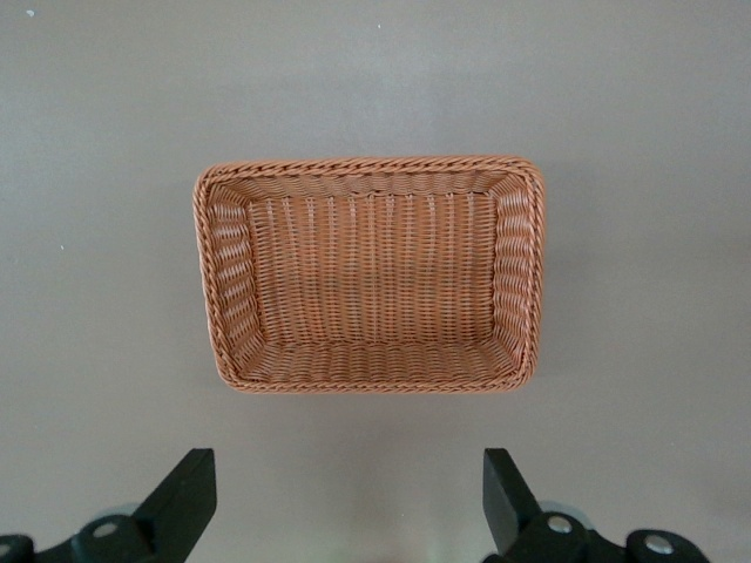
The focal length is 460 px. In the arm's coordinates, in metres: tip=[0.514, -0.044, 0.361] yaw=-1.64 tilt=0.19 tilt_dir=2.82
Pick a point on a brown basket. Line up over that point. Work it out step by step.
Brown basket: pixel (360, 275)
Going straight down, the gripper lands at: (385, 253)
Offset right in the image ~ -0.028 m
Offset up in the image ~ -0.024 m
Image right, in the arm's axes = (cos(yaw), sin(yaw)) = (cos(-1.64), sin(-1.64)) = (-0.069, -0.998)
Image up, in the arm's axes = (-sin(yaw), cos(yaw)) = (0.998, -0.069)
Move = offset right * image right + offset up * image up = -0.028 * (-0.069, -0.998) + (-0.024) * (0.998, -0.069) = (-0.022, 0.030) m
Goal = tip + move = (0.514, -0.044) + (-0.022, 0.030) = (0.492, -0.014) m
Length of the move = sqrt((-0.022)**2 + 0.030**2) = 0.037 m
Lined up before the move (within 0.02 m)? 0.037 >= 0.02, so no
